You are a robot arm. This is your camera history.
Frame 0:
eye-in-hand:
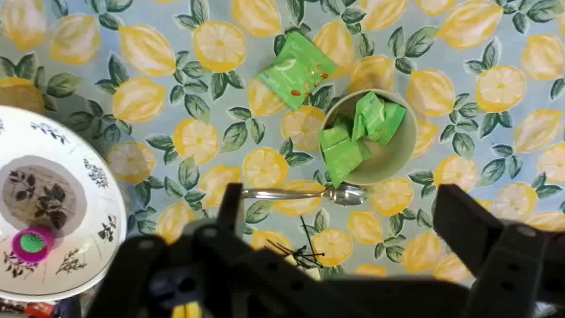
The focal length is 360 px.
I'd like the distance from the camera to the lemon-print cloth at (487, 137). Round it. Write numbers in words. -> sixty centimetres
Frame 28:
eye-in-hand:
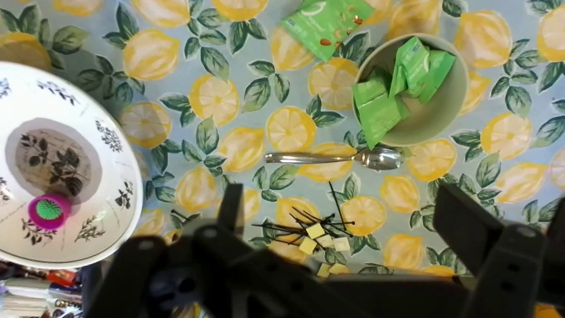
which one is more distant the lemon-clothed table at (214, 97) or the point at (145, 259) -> the lemon-clothed table at (214, 97)
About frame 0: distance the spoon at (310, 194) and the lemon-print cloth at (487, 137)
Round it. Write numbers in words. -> thirty-one centimetres
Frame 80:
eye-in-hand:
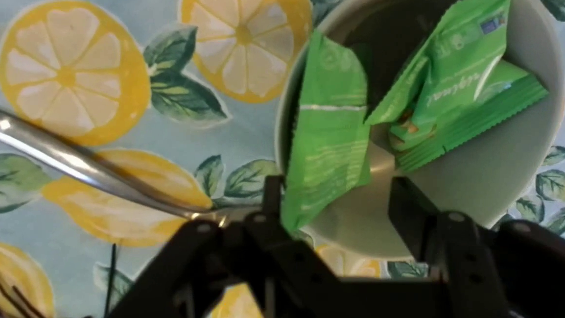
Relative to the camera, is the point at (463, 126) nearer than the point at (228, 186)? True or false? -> true
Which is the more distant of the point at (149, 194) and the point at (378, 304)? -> the point at (149, 194)
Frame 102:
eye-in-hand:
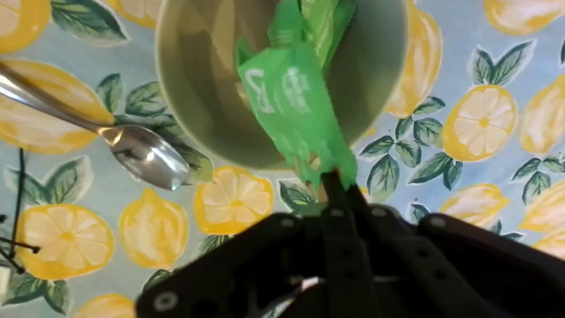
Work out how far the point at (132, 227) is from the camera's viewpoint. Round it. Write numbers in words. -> thirty centimetres
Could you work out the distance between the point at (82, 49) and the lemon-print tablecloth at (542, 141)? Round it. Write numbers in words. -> forty-two centimetres
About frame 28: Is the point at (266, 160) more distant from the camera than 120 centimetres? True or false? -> false
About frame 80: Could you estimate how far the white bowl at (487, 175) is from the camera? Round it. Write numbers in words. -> twenty centimetres
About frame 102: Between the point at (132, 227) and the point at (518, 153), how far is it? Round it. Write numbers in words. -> thirty-seven centimetres
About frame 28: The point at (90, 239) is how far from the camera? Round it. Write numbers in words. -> fifty-nine centimetres
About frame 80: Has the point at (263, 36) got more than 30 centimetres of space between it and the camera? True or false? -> false
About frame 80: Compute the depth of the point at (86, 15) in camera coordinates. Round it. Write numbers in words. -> eighteen centimetres
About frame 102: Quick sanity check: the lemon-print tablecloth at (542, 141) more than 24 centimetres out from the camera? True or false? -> true
